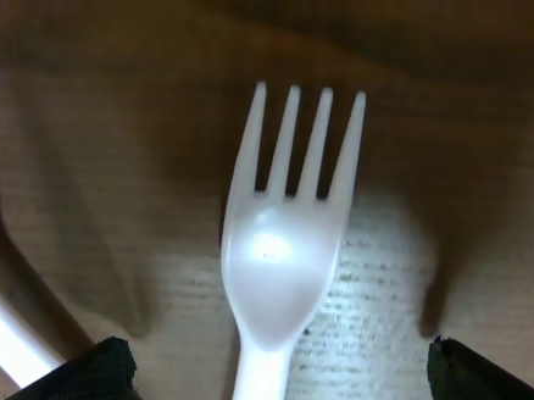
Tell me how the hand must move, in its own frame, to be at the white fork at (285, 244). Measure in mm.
3 to the right, then 31 up, then 2 forward
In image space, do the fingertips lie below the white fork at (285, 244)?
yes
